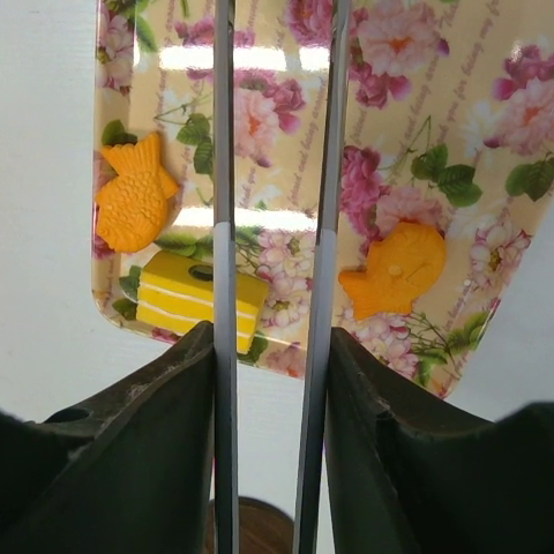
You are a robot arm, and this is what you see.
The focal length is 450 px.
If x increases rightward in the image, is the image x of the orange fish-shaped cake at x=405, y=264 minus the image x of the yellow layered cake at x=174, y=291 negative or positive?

positive

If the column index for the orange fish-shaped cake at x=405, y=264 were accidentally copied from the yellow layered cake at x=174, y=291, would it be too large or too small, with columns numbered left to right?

too small

